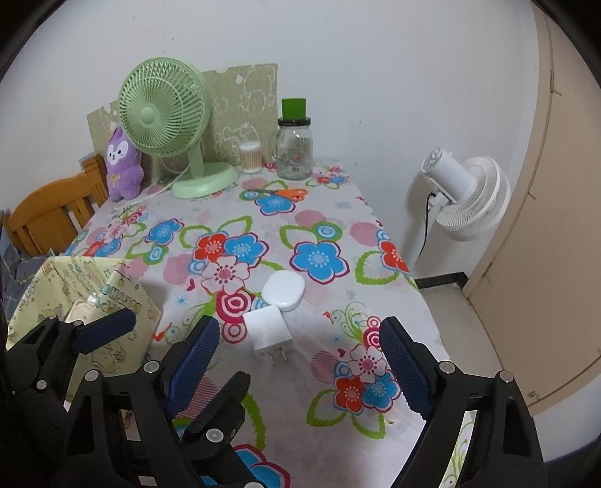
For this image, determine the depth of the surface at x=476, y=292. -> 39.7 inches.
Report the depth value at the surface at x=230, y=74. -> 16.7 inches.
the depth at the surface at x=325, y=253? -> 13.0 inches.
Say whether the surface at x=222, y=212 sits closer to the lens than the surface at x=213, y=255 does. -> No.
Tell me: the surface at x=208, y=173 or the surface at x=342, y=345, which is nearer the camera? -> The surface at x=342, y=345.
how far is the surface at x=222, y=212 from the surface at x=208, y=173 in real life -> 6.8 inches.
